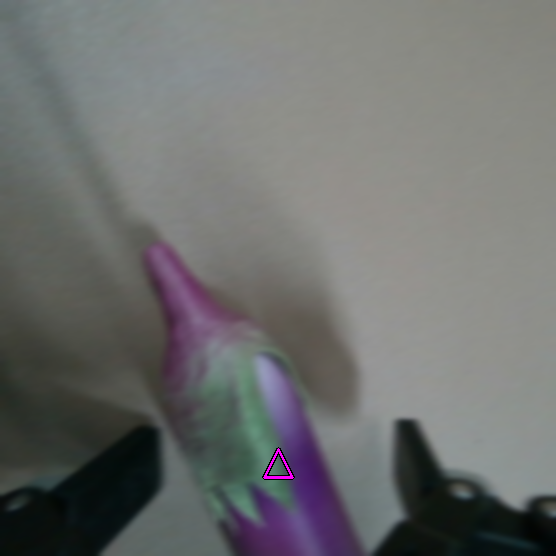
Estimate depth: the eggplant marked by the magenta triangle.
11.8 centimeters
